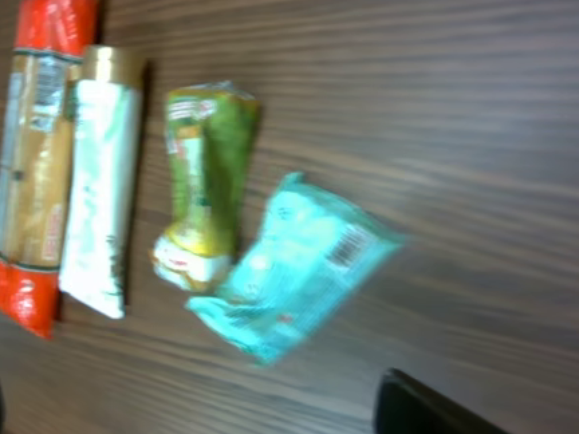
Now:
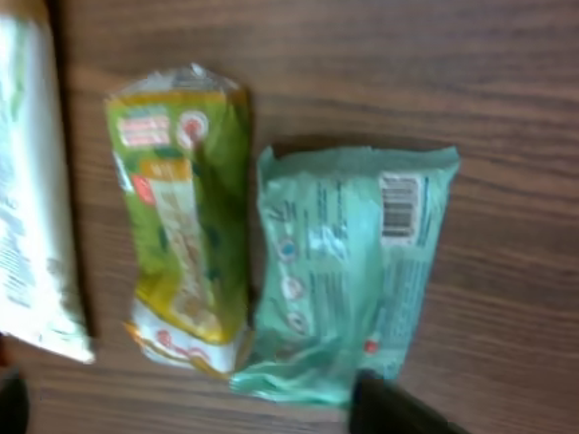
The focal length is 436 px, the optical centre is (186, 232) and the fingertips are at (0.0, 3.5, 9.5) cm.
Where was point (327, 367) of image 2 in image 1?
[254, 320]
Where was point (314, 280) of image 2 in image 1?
[274, 265]
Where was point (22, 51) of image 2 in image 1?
[121, 103]
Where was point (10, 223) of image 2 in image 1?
[90, 208]
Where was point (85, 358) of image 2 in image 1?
[117, 316]
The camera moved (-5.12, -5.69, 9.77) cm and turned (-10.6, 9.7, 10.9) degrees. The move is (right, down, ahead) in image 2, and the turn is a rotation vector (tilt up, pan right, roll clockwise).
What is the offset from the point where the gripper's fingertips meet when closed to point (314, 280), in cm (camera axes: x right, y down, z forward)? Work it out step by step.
Same point in image 1: (274, 265)
Lens distortion: small
Without the rotation = (274, 265) rotated by (10.6, -9.7, -10.9) degrees = (196, 174)
Parallax in x = 196 − 314 = -118 px
Pixels from centre = 196 − 186 = 10 px
Depth = (focal length × move right − pixels from centre × move ahead) / parallax = (436 × (-5.12) − 10 × 9.77) / (-118) = (-2232.32 − 97.7) / (-118) = -2330.02 / (-118) = 19.7 cm
Right of the camera = (x − centre x) × depth / focal length = (314 − 186) × 19.7 / 436 = 5.8 cm
Down from the camera = (y − centre y) × depth / focal length = (280 − 232) × 19.7 / 436 = 2.2 cm
Offset = (right, down, depth) − fingertips = (5.8, 2.2, 19.7) − (0.0, 3.5, 9.5) = (5.8, -1.3, 10.2) cm
If I closed now, would that point be between the fingertips? no
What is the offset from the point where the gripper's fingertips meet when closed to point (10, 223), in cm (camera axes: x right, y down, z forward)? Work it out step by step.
Same point in image 1: (90, 208)
Lens distortion: small
Without the rotation = (90, 208) rotated by (10.6, -9.7, -10.9) degrees = (-6, 150)
Parallax in y = 150 − 223 = -73 px
Pixels from centre = 150 − 232 = -82 px
Depth = (focal length × move down − pixels from centre × move ahead) / parallax = (436 × (-5.69) − (-82) × 9.77) / (-73) = (-2480.84 − (-801.14)) / (-73) = -1679.7 / (-73) = 23.0 cm
Right of the camera = (x − centre x) × depth / focal length = (10 − 186) × 23.0 / 436 = -9.3 cm
Down from the camera = (y − centre y) × depth / focal length = (223 − 232) × 23.0 / 436 = -0.5 cm
Offset = (right, down, depth) − fingertips = (-9.3, -0.5, 23.0) − (0.0, 3.5, 9.5) = (-9.3, -4.0, 13.5) cm
If I closed now, would that point be between the fingertips? no
